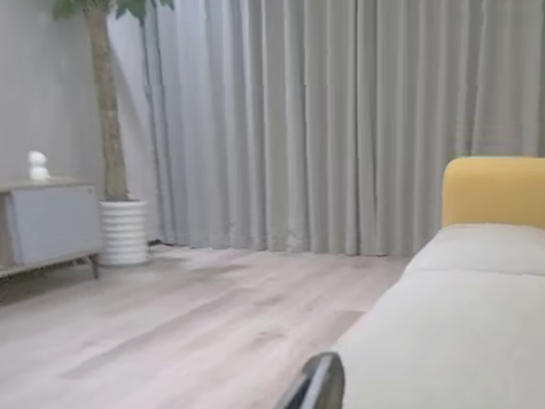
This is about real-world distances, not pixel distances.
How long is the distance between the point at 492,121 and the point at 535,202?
3.490 ft

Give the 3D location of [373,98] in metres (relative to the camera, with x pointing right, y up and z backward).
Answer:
(0.637, 0.675, -3.768)

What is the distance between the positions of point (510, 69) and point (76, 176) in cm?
257.4

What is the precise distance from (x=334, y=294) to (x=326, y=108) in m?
1.515

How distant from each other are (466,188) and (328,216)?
1300mm

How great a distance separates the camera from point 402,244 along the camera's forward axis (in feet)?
12.318

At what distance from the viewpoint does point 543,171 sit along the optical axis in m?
2.559

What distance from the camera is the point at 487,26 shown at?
3.489m

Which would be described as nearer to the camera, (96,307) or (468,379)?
(468,379)

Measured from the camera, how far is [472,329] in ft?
3.109

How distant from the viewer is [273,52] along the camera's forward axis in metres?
3.980

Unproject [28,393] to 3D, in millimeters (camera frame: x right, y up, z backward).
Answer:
(-671, -534, -1762)

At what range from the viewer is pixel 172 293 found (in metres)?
2.897

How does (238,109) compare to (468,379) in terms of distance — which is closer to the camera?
(468,379)

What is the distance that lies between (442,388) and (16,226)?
2.455 metres

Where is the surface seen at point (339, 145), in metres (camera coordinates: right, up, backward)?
(0.431, 0.385, -3.867)

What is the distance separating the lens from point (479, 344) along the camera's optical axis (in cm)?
86.7

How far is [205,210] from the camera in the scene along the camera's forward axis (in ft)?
13.856

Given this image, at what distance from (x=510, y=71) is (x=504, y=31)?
0.232 m

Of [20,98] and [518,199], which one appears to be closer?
[518,199]

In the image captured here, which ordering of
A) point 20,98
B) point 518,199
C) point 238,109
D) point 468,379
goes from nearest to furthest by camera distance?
1. point 468,379
2. point 518,199
3. point 20,98
4. point 238,109

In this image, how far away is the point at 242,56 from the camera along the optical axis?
13.311 ft

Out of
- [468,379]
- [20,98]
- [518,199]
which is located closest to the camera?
[468,379]
